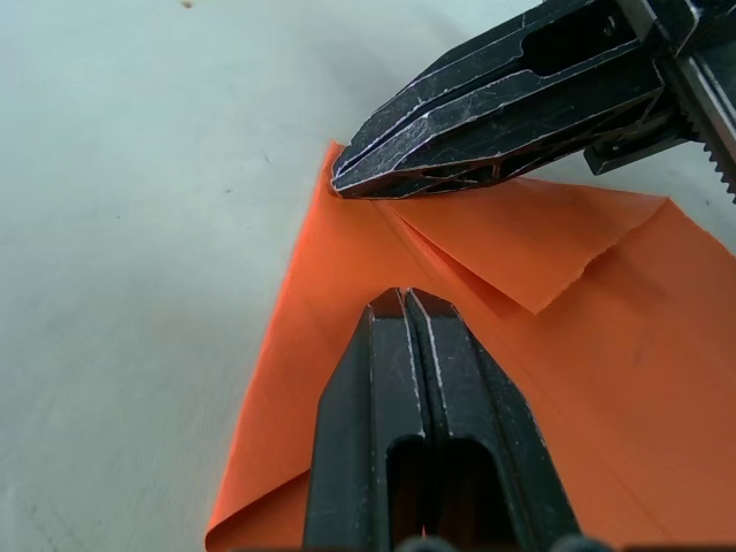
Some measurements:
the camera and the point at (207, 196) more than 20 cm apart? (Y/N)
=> N
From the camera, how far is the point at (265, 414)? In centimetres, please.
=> The point at (265, 414) appears at a camera distance of 8.2 cm.
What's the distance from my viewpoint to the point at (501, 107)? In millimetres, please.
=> Seen from the camera, the point at (501, 107) lies at a depth of 93 mm.
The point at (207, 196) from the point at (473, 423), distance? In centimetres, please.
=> The distance separating the point at (207, 196) and the point at (473, 423) is roughly 8.2 cm.
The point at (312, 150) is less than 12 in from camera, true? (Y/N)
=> Y
